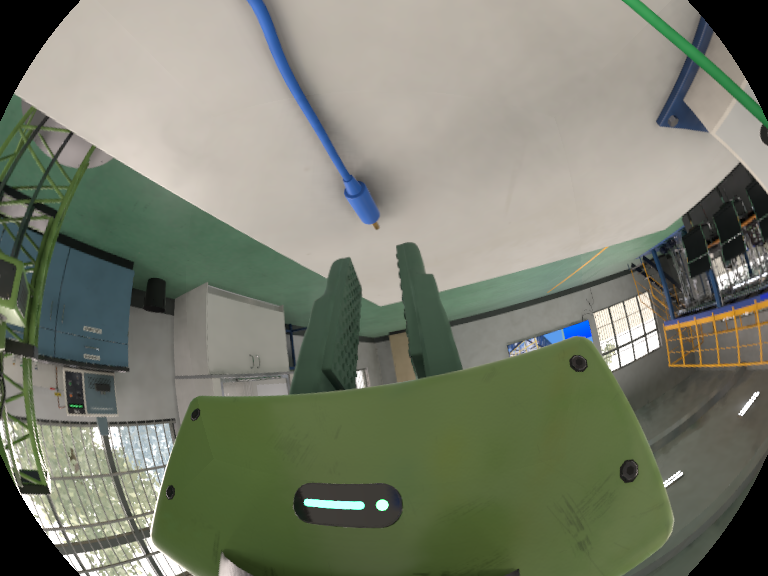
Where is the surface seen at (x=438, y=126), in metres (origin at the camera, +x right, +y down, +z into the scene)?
(0.026, -0.077, 0.102)

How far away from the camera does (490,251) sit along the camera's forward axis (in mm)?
273

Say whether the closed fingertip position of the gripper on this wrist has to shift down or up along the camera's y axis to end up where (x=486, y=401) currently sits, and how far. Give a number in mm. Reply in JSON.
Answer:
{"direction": "down", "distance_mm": 39}

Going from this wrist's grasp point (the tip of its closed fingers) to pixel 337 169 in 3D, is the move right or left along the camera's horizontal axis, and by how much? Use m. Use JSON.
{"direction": "left", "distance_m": 0.019}

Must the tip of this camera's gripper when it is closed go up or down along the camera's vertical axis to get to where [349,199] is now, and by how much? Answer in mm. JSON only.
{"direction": "up", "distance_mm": 29}

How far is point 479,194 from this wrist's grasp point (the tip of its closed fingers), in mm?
87

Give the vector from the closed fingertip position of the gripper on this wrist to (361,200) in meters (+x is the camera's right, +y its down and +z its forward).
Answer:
(-0.009, -0.029, -0.013)

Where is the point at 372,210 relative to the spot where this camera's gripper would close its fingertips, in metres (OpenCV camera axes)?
(-0.003, -0.027, 0.000)

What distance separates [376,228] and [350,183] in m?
0.053

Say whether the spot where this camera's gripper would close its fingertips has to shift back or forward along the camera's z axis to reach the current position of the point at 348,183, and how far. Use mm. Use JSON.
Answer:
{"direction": "back", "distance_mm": 24}

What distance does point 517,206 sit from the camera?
0.182 metres

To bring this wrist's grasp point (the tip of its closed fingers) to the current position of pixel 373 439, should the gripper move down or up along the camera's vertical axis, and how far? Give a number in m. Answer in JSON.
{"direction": "down", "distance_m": 0.046}

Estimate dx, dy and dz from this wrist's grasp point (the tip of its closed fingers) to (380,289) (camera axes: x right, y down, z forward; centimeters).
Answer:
(-0.1, 2.1, 19.7)

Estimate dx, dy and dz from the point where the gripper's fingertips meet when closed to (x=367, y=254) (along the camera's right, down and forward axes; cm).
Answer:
(-1.2, -1.2, 8.4)

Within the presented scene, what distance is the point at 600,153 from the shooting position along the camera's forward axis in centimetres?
11.5

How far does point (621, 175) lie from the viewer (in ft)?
0.447

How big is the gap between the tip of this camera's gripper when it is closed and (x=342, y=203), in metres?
0.041

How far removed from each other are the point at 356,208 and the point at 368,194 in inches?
0.43

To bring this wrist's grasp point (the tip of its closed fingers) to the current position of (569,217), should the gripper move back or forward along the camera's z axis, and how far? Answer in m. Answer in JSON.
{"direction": "forward", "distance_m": 0.065}
